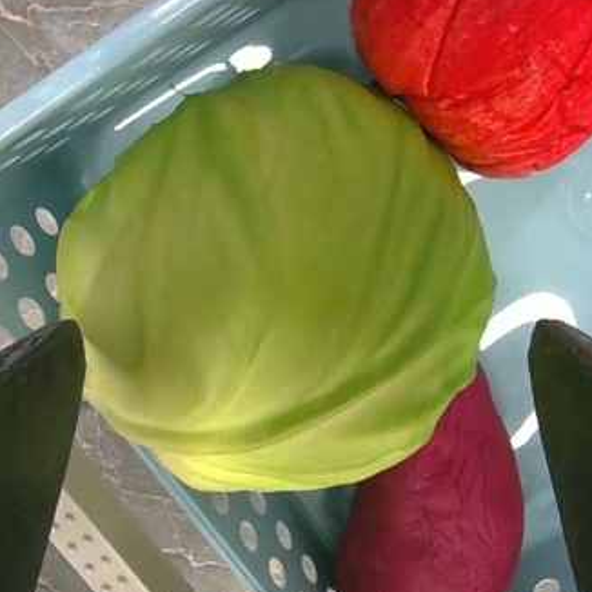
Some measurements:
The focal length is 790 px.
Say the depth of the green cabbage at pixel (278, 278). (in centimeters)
About 14.4 centimeters.

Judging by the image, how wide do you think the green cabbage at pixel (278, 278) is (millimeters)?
About 87 millimeters.

